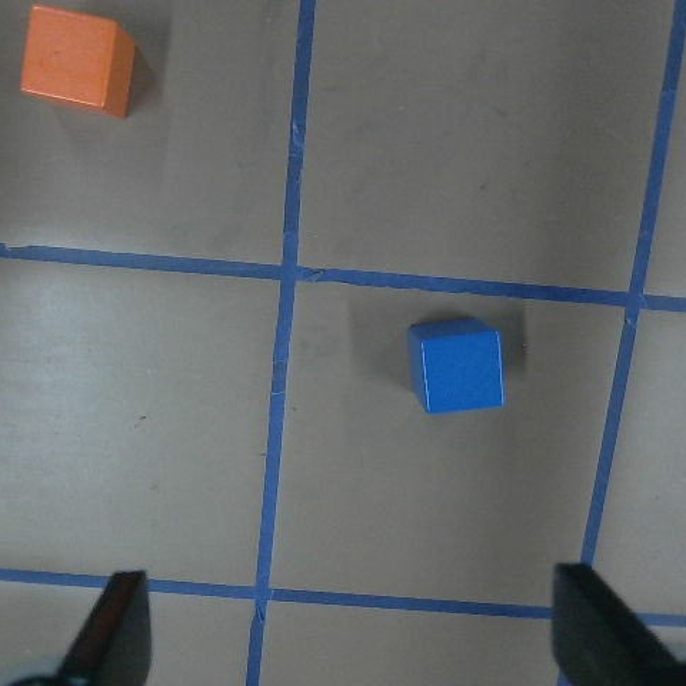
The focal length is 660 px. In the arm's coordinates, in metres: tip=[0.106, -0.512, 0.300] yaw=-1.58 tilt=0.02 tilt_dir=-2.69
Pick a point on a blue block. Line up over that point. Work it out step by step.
Blue block: pixel (455, 353)
Going straight down, the gripper lands at: (312, 372)
Offset right in the picture ≈ 0.086 m
Offset up in the picture ≈ 0.019 m
Picture right, in the arm's axes = (cos(yaw), sin(yaw)) = (cos(-1.58), sin(-1.58)) = (-0.009, -1.000)
Picture up, in the arm's axes = (-sin(yaw), cos(yaw)) = (1.000, -0.009)
Move = offset right × picture right + offset up × picture up = 0.086 × (-0.009, -1.000) + 0.019 × (1.000, -0.009) = (0.018, -0.086) m
Target = tip + move = (0.106, -0.512) + (0.018, -0.086) = (0.124, -0.598) m
Distance to move = √(0.018² + (-0.086)²) = 0.088 m
Lined up already (within 0.02 m)? 0.088 ≥ 0.02, so no
